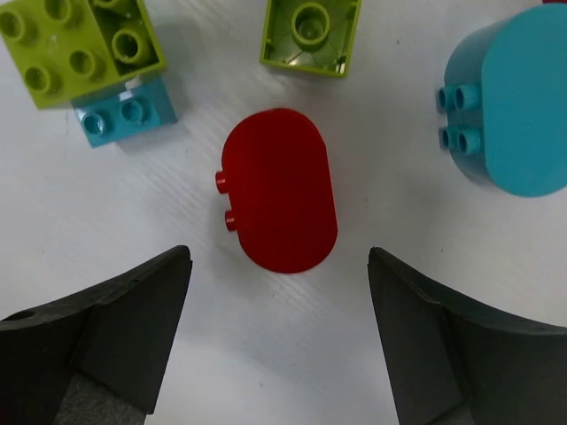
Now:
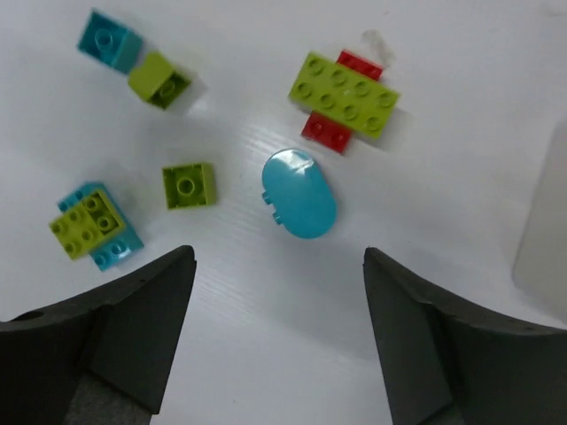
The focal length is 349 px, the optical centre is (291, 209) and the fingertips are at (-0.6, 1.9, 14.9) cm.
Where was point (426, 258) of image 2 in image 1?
out of view
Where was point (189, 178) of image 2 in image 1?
[323, 9]
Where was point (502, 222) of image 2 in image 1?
out of view
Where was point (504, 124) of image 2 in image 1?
out of view
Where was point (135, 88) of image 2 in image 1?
out of view
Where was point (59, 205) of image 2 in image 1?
out of view
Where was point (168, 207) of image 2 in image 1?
[263, 57]
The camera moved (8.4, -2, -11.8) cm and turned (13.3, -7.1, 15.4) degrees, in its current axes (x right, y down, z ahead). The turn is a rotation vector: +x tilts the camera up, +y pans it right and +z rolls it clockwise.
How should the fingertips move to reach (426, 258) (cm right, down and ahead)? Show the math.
In image 1: out of view, so can't triangulate
Depth ≈ 25.8 cm
Right of the camera = (x - centre x) · depth / focal length = (426 - 291) · 25.8 / 349 = 10.0 cm
Down from the camera = (y - centre y) · depth / focal length = (258 - 209) · 25.8 / 349 = 3.6 cm
Offset = (right, down, depth) - fingertips = (10.0, 3.6, 25.8) - (-0.6, 1.9, 14.9) = (10.6, 1.7, 10.9) cm
Between the fingers? no
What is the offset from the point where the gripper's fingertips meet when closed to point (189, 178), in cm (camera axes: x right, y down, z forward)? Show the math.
In image 1: (323, 9)
Lens distortion: small
With the camera's turn undone = (323, 9) rotated by (-13.3, 7.1, -15.4) degrees = (322, 97)
Shift in x = 322 - 189 = 133 px
Pixels from centre = 322 - 291 = 31 px
Depth = (focal length · move right - pixels from centre · move ahead) / shift = (349 · 8.4 - 31 · (-11.8)) / 133 = (2931.6 - (-365.8)) / 133 = 3297.4 / 133 = 24.8 cm
Right of the camera = (x - centre x) · depth / focal length = (189 - 291) · 24.8 / 349 = -7.2 cm
Down from the camera = (y - centre y) · depth / focal length = (178 - 209) · 24.8 / 349 = -2.2 cm
Offset = (right, down, depth) - fingertips = (-7.2, -2.2, 24.8) - (-0.6, 1.9, 14.9) = (-6.6, -4.1, 9.9) cm
Between the fingers? no
